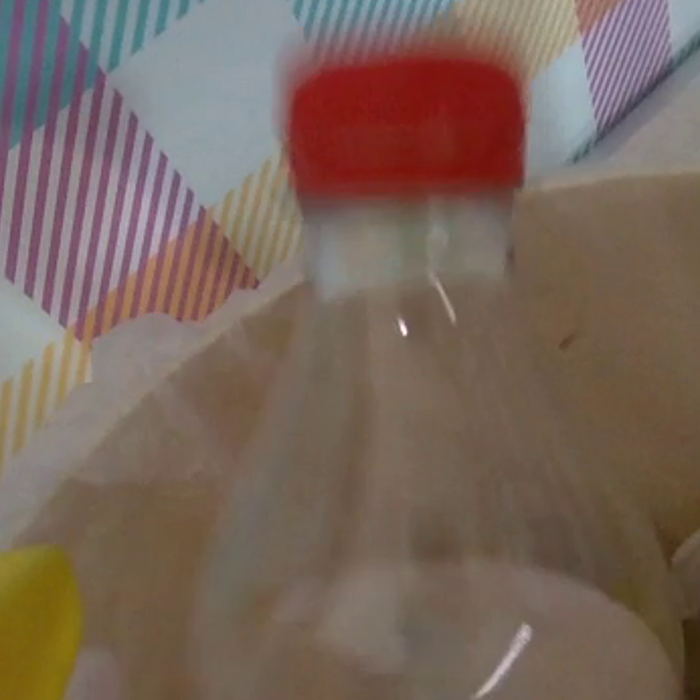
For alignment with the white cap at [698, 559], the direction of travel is right.
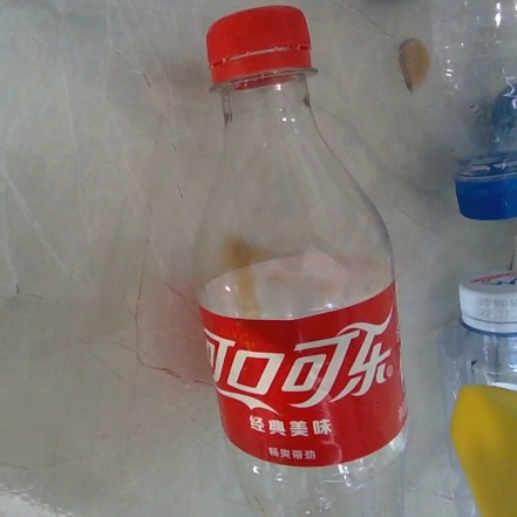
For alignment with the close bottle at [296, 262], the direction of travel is right.
